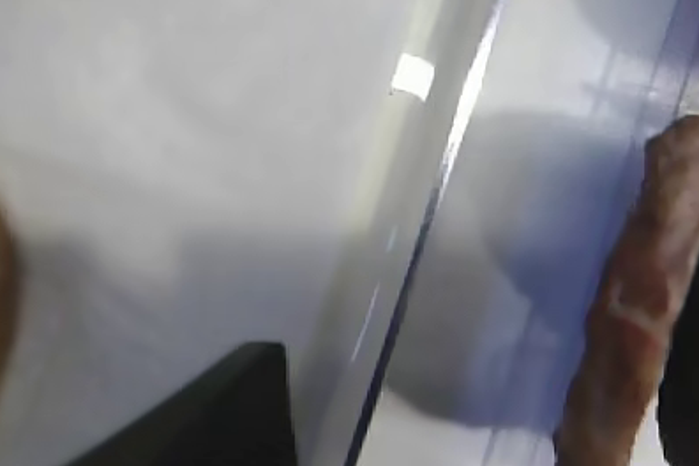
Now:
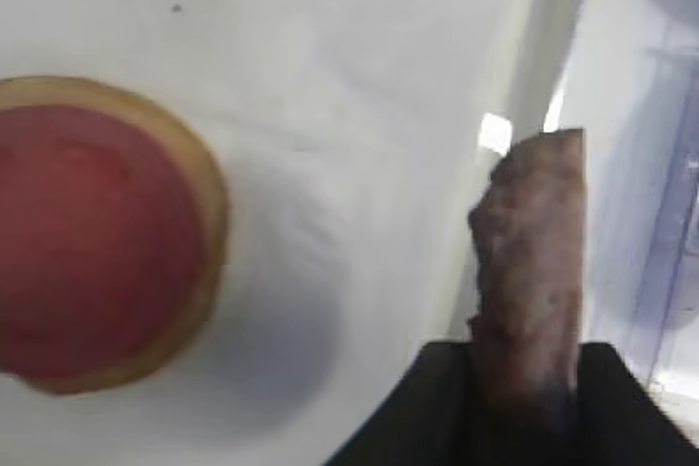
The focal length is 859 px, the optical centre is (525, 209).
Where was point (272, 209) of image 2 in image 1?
[80, 273]
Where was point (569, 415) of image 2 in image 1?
on the gripper
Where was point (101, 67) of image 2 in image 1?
out of view
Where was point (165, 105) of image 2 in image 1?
out of view
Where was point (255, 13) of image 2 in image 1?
[63, 17]
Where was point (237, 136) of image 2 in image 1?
[35, 178]
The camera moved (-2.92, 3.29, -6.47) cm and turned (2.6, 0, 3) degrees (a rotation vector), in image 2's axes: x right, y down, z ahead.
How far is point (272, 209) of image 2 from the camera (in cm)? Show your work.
Same point in image 1: (80, 273)
Lens distortion: small
Corrected for the turn = (80, 273) rotated by (-2.6, 0, -3) degrees = (83, 336)
Disparity in x = 83 - 272 = -189 px
Pixels from centre = 83 - 525 = -442 px
Depth = (focal length × move right - pixels from centre × move ahead) / disparity = (859 × (-2.92) - (-442) × (-6.47)) / (-189) = (-2508.28 - 2859.74) / (-189) = -5368.02 / (-189) = 28.4 cm
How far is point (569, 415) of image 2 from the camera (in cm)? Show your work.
Same point in image 1: it moves with the camera, so can't triangulate
Depth by eye ≈ 10.8 cm
